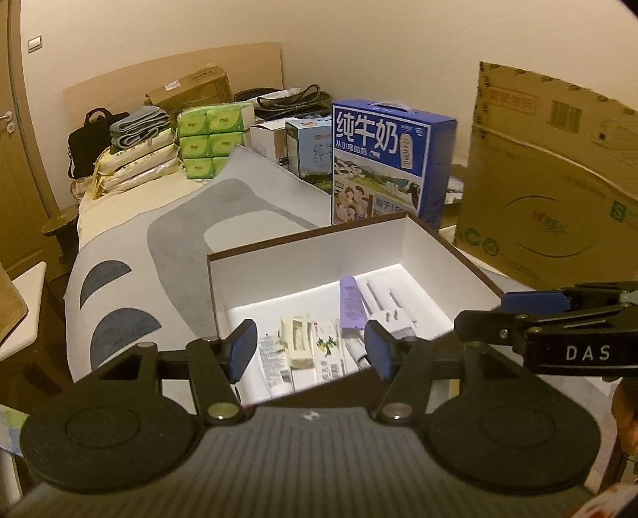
Please determine how far apart the surface at (177,224) and the surface at (361,312) are. Answer in a sentence.
The estimated distance from the surface at (361,312) to the surface at (177,224) is 53.5 centimeters.
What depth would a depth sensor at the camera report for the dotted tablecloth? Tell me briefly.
The camera can't see the dotted tablecloth from here.
Give me the depth of the blue milk carton. Answer in a sentence.
The blue milk carton lies at roughly 47.7 centimeters from the camera.
Please tell me the depth of the purple tube as seen from the camera. Answer in a sentence.
The purple tube has a depth from the camera of 44.4 centimeters.
Of the surface at (111,118) and the surface at (440,296), which one is farther from the camera? Answer in a sentence.
Between the surface at (440,296) and the surface at (111,118), the more distant from the lens is the surface at (111,118).
Give the pixel coordinates of a large cardboard box.
(554,179)
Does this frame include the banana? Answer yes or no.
No
